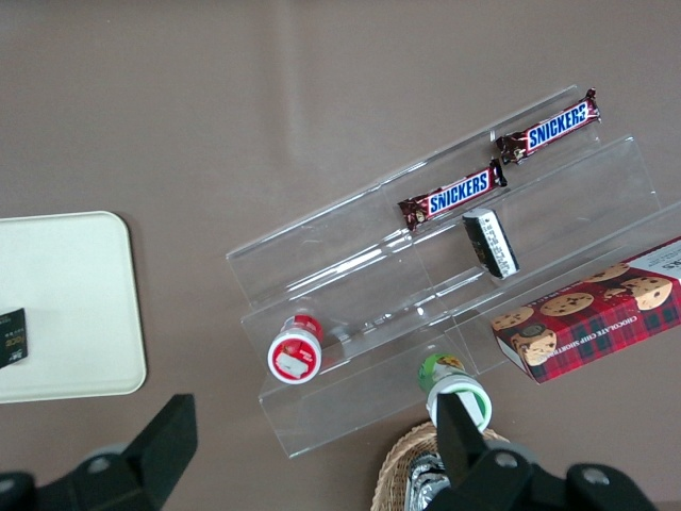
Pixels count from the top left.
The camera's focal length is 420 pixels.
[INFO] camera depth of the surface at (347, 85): 556 mm
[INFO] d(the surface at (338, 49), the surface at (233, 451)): 572 mm
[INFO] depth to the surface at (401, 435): 603 mm
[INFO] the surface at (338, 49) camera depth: 551 mm
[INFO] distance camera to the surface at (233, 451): 606 mm
